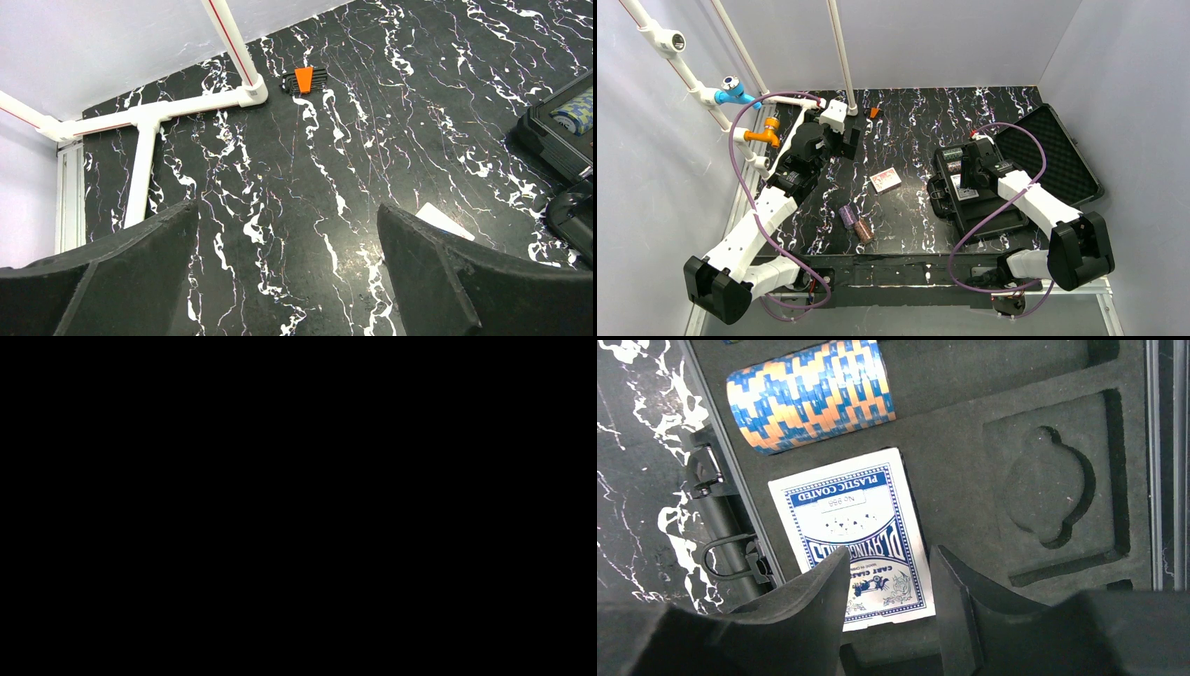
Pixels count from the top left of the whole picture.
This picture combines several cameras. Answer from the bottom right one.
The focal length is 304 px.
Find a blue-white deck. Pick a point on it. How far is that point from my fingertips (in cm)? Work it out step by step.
Where the fingertips would meet: pixel (889, 550), depth ≈ 14.9 cm
Blue-white deck: pixel (852, 515), depth ≈ 14.9 cm
Forward = object depth − fingertip depth = 14.9 − 14.9 = 0.0 cm
Right of the fingertips ≈ -1.8 cm
Down from the fingertips ≈ -1.7 cm
Straight-line distance = √(forward² + right² + down²) = √(0.0² + (-1.8)² + (-1.7)²) = 2.5 cm
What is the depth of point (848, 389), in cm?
12.4
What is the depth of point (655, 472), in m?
0.204
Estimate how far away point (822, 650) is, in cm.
9.1
